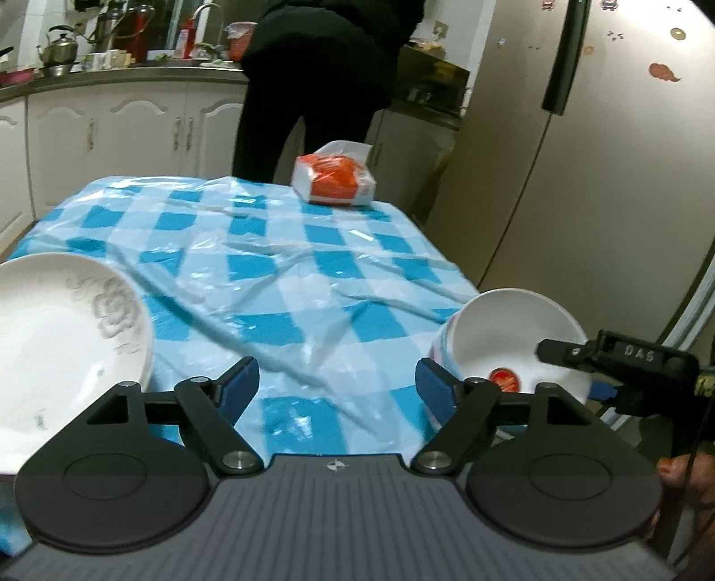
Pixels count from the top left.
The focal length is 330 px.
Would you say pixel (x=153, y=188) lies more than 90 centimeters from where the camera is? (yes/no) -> No.
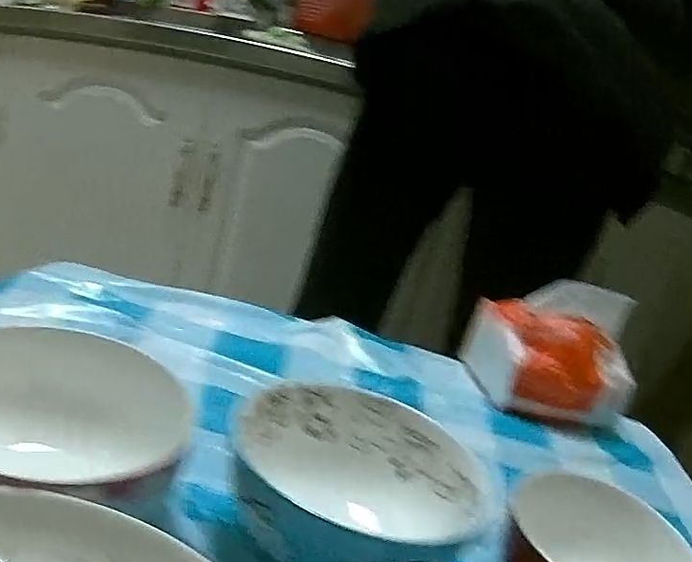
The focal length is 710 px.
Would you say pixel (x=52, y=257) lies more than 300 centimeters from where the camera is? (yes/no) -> No.
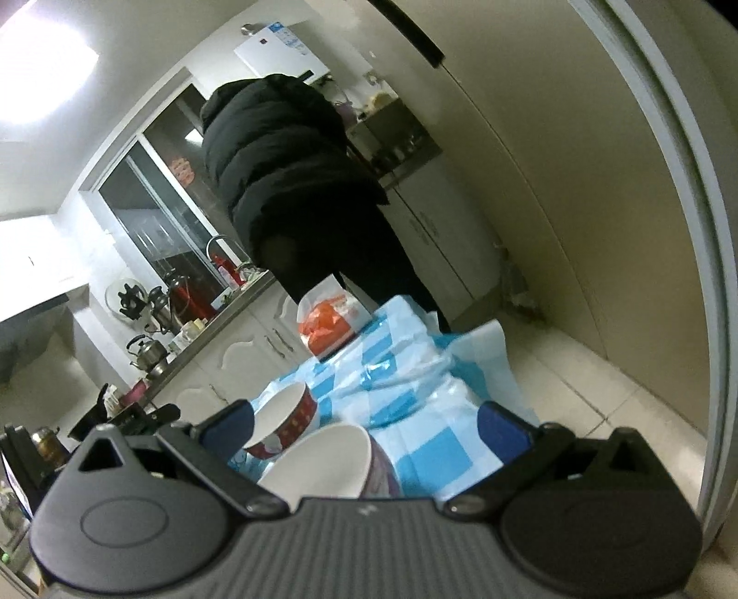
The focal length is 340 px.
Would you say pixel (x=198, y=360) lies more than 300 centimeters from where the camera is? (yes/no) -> No.
